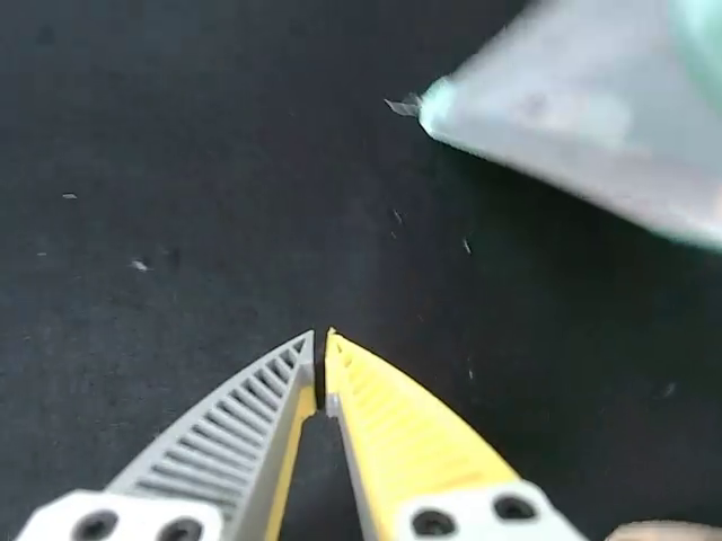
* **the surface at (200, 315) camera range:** 0.26 meters.
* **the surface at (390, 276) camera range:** 0.26 meters.
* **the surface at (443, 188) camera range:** 0.26 meters.
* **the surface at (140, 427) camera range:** 0.27 meters.
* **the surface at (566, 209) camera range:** 0.26 meters.
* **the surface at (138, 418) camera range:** 0.27 meters.
